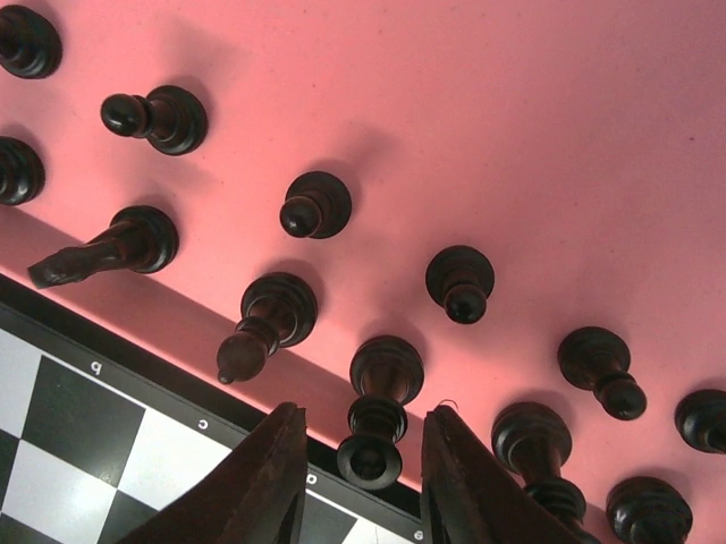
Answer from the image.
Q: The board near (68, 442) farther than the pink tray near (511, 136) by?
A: 2.9cm
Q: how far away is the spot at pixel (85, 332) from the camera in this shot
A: 11.4cm
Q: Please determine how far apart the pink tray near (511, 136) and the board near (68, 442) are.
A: 14.2cm
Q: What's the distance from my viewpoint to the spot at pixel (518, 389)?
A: 11.3cm
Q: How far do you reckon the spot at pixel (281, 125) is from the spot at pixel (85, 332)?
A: 7.3cm
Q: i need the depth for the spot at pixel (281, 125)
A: 10.3cm
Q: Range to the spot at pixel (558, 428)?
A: 10.8cm
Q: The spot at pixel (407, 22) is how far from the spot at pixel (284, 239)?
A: 5.6cm
